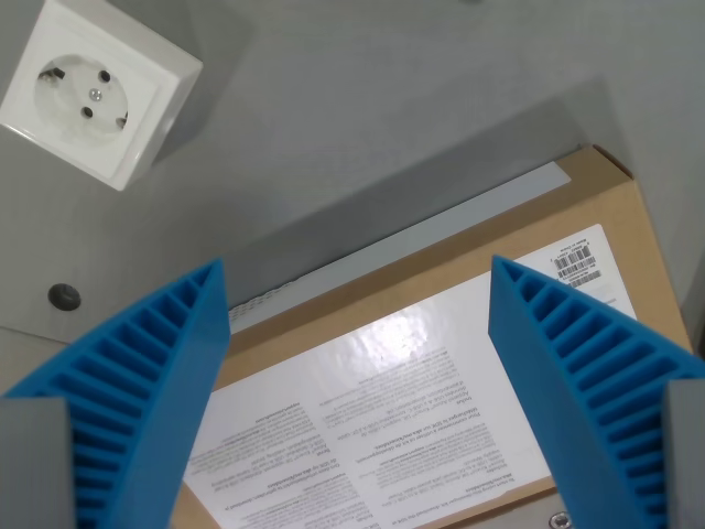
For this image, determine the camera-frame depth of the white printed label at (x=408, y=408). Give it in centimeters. Estimated at 34.4cm.
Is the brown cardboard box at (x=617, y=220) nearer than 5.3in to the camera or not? Nope.
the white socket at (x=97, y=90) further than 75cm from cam Nope.
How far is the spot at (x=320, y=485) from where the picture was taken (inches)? Its depth is about 14.4in.
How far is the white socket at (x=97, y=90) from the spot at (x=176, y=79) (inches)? I'd say 1.7in.
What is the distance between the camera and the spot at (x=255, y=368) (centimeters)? Close to 33.5cm.
